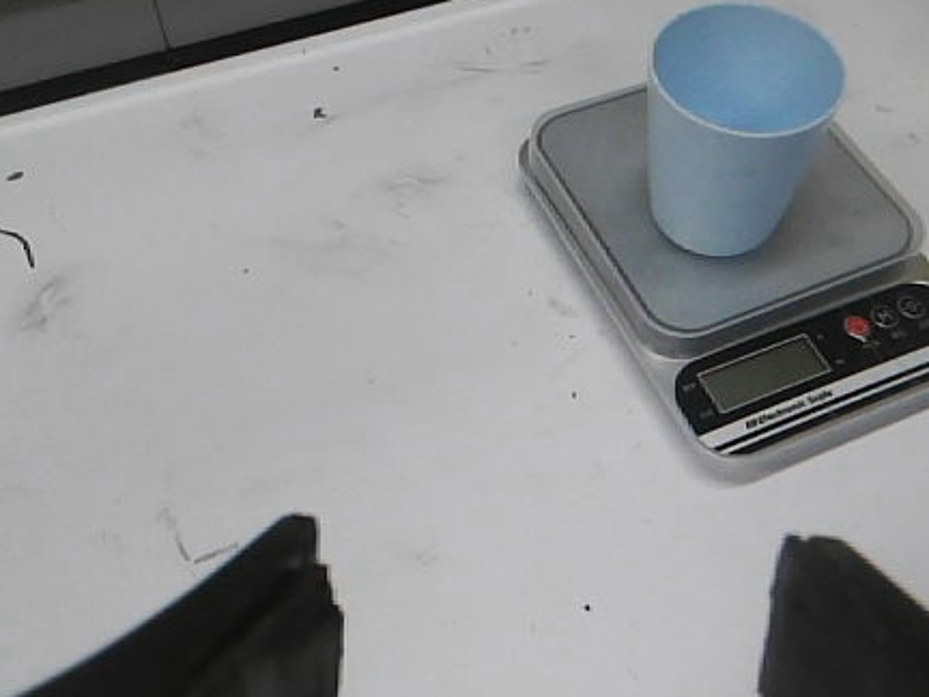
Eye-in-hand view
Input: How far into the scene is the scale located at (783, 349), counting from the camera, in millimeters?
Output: About 447mm.
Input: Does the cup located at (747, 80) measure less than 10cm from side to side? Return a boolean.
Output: True
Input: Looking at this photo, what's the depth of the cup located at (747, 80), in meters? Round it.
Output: 0.44m, roughly.
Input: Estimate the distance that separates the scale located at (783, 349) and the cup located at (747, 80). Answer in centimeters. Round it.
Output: It comes to 11cm.
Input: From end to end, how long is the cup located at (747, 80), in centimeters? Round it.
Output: Roughly 10cm.
